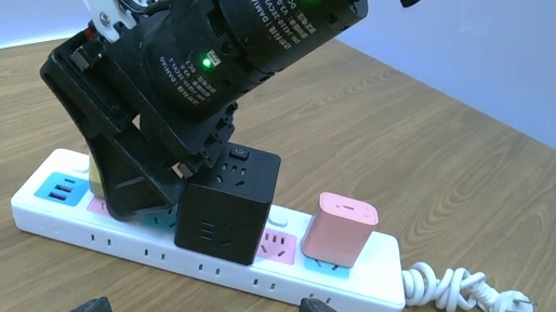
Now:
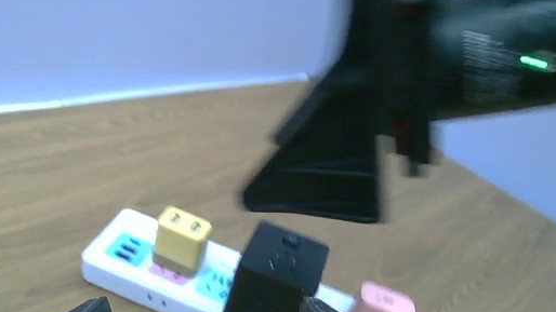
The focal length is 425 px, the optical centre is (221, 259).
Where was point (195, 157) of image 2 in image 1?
hidden
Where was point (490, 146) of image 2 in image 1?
[457, 62]
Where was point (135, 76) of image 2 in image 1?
[73, 12]
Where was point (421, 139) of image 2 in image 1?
moved
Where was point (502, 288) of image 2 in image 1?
[477, 202]
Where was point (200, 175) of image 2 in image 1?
hidden
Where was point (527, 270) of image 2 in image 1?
[501, 183]
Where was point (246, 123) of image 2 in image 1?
hidden
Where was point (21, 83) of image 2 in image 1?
out of view
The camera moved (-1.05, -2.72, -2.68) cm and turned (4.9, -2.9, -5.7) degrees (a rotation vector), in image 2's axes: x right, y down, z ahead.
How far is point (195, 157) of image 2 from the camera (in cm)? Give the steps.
In image 1: hidden, so can't triangulate
Estimated depth ≈ 55.1 cm
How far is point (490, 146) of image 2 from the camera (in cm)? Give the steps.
In image 1: (457, 62)
Lens distortion: small
Without the rotation = (457, 62) rotated by (-4.9, 2.9, 5.7) degrees = (494, 124)
Disparity in y = 124 - 146 = -22 px
Pixels from centre = 124 - 259 = -135 px
Depth = (focal length · move down - pixels from centre · move ahead) / disparity = (425 · (-2.72) - (-135) · (-2.68)) / (-22) = (-1156 - 361.8) / (-22) = -1517.8 / (-22) = 69.0 cm
